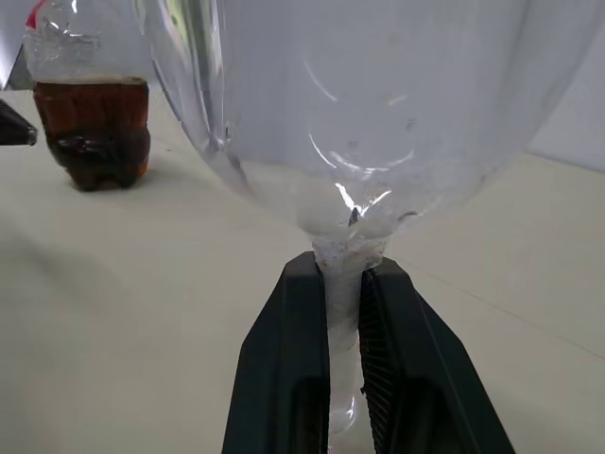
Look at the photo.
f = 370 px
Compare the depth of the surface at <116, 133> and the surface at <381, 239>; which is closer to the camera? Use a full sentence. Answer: Comparing how far the surface at <116, 133> and the surface at <381, 239> are from the camera, the nearer is the surface at <381, 239>.
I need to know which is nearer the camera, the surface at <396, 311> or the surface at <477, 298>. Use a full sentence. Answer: Comparing the surface at <396, 311> and the surface at <477, 298>, the smaller distance from the camera belongs to the surface at <396, 311>.
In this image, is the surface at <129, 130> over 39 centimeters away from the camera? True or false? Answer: False
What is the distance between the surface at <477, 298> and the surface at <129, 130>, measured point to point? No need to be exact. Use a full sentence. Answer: Between the surface at <477, 298> and the surface at <129, 130>, the distance is 29 centimeters.
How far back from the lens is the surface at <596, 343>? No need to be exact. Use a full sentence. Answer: From where the picture was taken, the surface at <596, 343> is about 19 centimeters away.
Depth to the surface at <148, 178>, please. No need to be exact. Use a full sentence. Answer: From where the picture was taken, the surface at <148, 178> is about 34 centimeters away.
